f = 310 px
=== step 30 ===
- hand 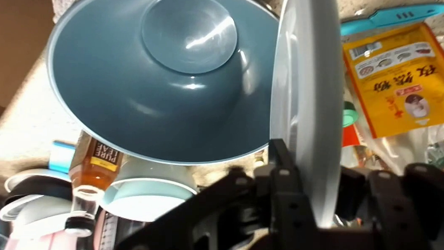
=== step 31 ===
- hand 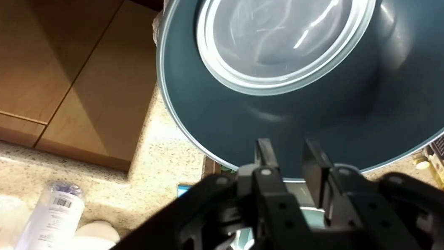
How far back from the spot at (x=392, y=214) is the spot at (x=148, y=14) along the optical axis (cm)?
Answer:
100.1 centimetres
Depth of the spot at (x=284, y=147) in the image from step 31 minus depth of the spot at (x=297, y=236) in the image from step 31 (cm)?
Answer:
30.7 centimetres
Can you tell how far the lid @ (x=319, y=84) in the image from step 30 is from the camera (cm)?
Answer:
11.8 centimetres
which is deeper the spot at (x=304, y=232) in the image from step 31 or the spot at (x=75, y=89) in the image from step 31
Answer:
the spot at (x=75, y=89) in the image from step 31
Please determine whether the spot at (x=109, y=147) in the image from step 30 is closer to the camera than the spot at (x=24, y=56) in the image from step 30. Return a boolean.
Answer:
true
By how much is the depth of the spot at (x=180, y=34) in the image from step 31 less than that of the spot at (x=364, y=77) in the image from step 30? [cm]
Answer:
15.2 centimetres
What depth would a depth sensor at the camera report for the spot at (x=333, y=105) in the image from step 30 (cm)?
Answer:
11.7 centimetres
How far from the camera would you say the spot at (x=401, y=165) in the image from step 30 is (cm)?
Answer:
36.9 centimetres
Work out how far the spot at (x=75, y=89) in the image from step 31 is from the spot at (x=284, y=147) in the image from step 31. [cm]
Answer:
57.2 centimetres
